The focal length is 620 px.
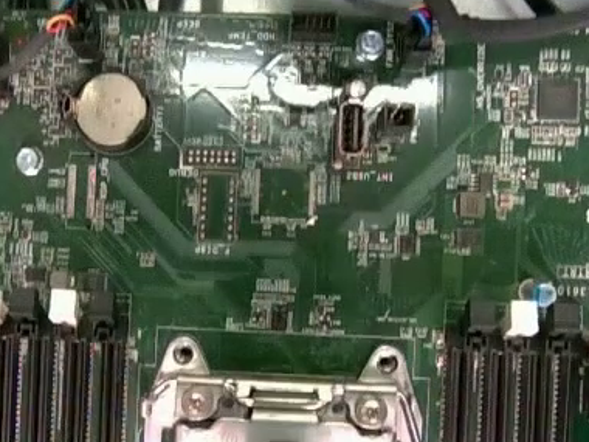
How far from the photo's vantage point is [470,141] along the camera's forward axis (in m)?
0.177

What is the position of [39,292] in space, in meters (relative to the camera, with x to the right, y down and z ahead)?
(-0.072, 0.020, 0.166)

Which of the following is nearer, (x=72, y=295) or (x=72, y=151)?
(x=72, y=295)

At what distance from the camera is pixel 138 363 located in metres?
0.164

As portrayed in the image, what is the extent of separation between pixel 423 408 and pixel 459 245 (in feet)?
0.149

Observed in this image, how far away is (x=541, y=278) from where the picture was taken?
0.174m

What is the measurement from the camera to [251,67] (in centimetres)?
17.6

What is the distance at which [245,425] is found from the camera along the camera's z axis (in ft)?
0.518

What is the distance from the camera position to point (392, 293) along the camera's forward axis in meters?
0.171

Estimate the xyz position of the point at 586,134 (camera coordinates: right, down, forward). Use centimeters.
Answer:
(8.0, -2.3, 17.9)

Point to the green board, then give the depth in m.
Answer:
(248, 253), 0.170 m

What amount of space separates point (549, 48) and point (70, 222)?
142 millimetres

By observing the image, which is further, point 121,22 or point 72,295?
point 121,22

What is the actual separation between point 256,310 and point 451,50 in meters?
0.090

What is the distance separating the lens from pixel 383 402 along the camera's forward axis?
0.162 m

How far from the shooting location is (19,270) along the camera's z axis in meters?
0.166

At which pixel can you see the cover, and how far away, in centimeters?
(270,435), 15.8 centimeters

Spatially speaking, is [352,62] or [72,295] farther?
[352,62]

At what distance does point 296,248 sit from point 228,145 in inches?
1.37
